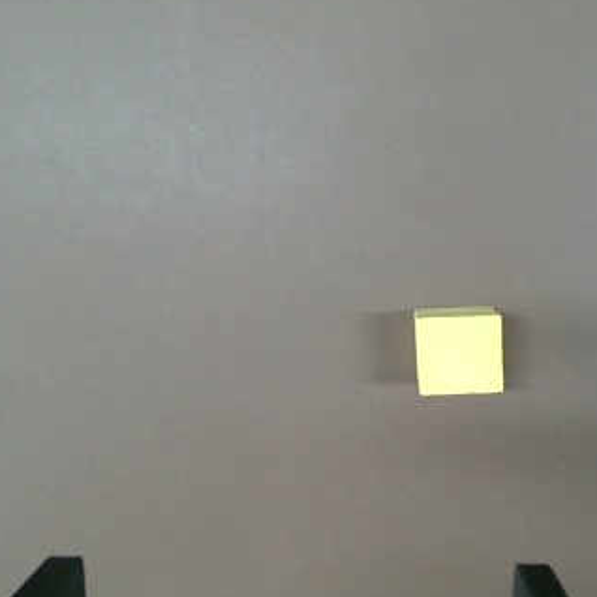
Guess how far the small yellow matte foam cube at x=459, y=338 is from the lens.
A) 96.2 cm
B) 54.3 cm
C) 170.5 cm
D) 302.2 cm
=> B
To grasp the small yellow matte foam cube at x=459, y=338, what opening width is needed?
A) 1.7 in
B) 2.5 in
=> B
